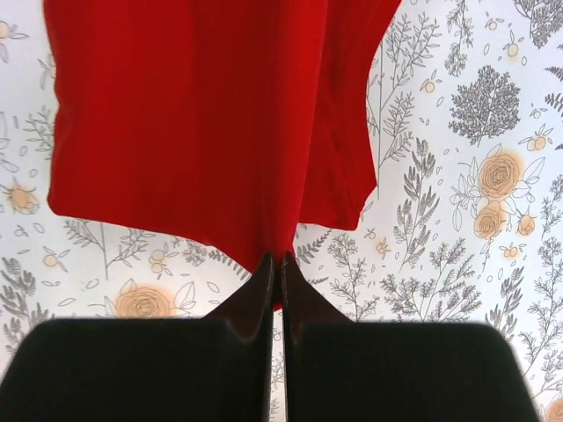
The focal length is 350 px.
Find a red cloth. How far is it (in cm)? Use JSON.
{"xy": [209, 123], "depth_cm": 20.7}
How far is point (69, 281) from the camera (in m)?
0.259
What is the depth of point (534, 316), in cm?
33.5
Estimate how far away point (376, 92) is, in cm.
25.7
